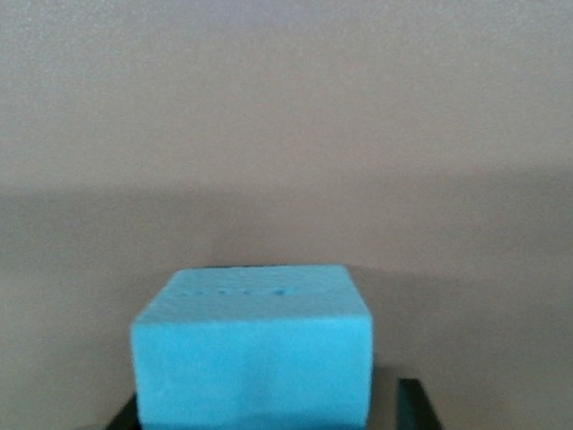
The photo places pixel (282, 342) at a depth of 11.4 cm.
Out of pixel (101, 363) and pixel (229, 294), the one further from the camera is pixel (101, 363).
The z-distance from the camera to pixel (502, 339) is 17.3 cm.
The estimated depth of pixel (256, 108) from the camera is 15.6 cm.
